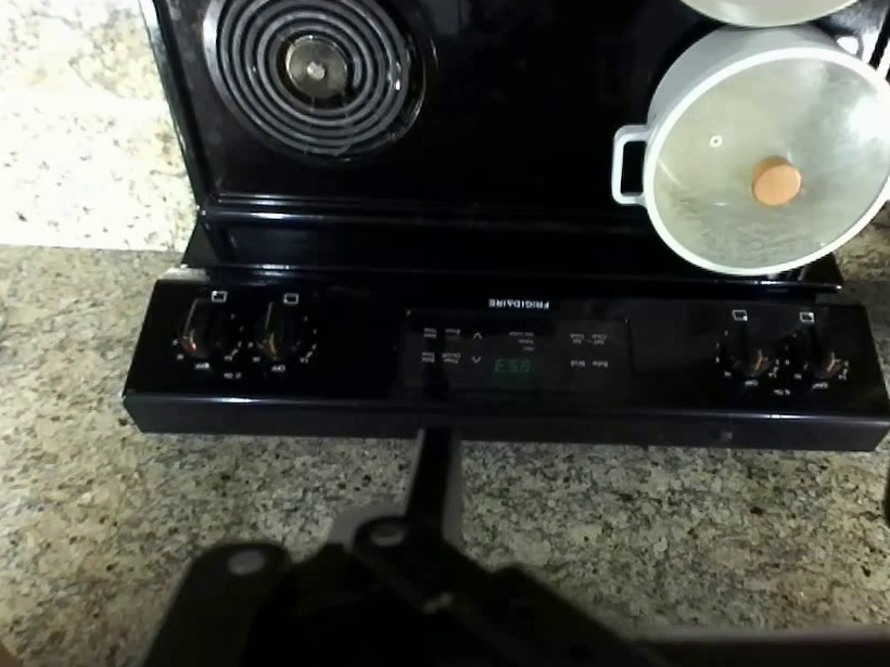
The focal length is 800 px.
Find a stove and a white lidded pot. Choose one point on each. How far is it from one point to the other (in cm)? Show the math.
Stove: at (505, 360), depth: about 81.8 cm
White lidded pot: at (721, 207), depth: about 81.7 cm
Gap across the image: about 27.2 cm
Depth gap = 81.8 - 81.7 = 0.1 cm
Total distance = sqrt(gap across the image^2 + depth gap^2) = sqrt(27.2^2 + 0.1^2) = 27.2 cm
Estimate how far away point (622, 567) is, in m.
0.758
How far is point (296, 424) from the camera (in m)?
0.796
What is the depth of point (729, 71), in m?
0.713
